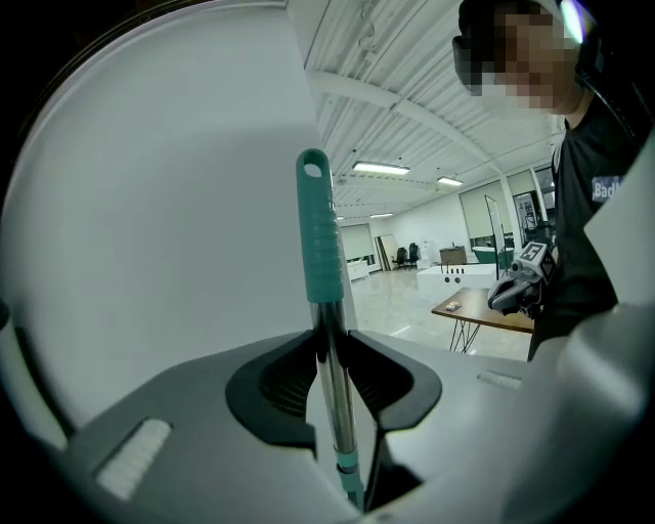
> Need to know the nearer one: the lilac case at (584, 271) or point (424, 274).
can't see any lilac case
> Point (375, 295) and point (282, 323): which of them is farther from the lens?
point (375, 295)
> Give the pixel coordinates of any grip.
(318, 239)
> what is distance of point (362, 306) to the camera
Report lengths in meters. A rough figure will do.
around 3.4 m
